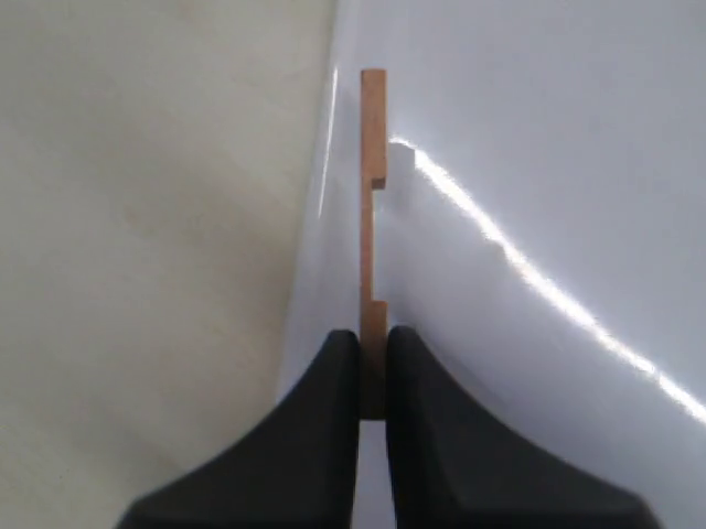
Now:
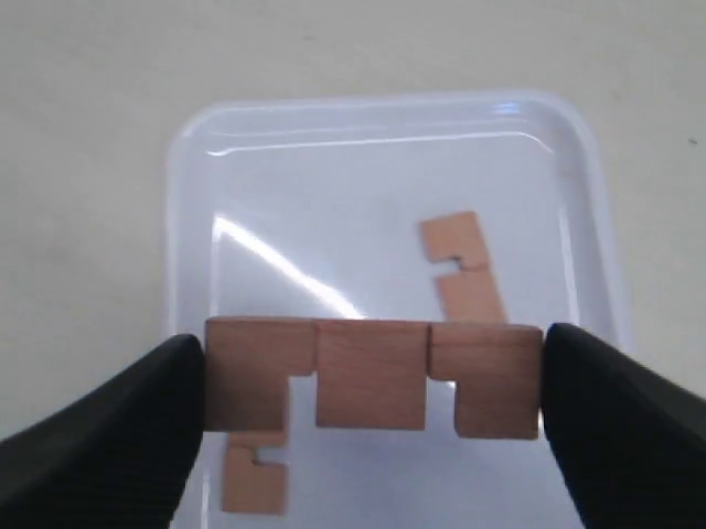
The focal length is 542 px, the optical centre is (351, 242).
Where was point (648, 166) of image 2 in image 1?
out of view
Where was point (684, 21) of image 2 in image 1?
out of view
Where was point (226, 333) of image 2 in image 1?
moved
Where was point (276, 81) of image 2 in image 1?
out of view
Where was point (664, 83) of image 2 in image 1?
out of view
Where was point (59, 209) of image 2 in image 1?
out of view
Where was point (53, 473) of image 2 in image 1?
on the gripper
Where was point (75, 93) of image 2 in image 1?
out of view
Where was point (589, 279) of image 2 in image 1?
out of view
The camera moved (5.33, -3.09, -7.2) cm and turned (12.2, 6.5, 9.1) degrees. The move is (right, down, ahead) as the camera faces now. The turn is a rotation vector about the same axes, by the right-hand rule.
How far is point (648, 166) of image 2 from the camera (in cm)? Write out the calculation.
In image 1: out of view, so can't triangulate
Estimated depth: about 25.4 cm
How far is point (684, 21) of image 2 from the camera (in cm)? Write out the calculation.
In image 1: out of view, so can't triangulate
Estimated depth: about 27.0 cm
